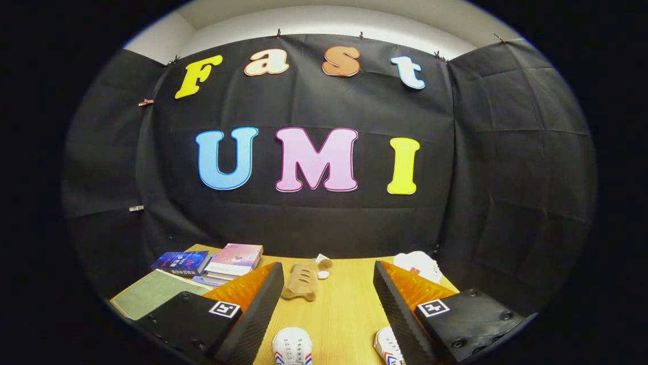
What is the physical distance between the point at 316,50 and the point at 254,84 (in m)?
0.393

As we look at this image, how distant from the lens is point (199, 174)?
76.2cm

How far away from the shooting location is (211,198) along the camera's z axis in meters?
0.782

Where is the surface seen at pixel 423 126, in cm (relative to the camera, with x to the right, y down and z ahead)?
(51.2, -34.1, 82.9)

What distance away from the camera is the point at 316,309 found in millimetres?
411

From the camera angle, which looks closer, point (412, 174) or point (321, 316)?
point (321, 316)

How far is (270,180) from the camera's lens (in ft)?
2.571

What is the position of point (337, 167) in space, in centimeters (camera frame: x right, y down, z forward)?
(5.9, -7.6, 79.9)

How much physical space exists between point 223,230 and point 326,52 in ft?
3.867

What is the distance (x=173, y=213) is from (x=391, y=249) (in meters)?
1.237

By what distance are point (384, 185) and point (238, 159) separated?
26.75 inches

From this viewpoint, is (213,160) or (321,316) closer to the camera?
(321,316)

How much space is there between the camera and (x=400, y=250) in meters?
0.865

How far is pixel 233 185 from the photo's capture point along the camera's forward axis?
774mm

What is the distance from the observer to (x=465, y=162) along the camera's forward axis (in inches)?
31.95

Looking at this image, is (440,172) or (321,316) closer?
(321,316)

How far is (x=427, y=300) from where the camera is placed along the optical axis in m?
0.068

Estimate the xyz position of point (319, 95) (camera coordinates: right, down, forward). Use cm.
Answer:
(-2.4, -45.9, 76.7)

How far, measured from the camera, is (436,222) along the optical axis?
87.7 centimetres

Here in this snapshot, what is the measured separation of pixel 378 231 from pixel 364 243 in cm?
9.1

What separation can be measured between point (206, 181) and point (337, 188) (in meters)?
0.625
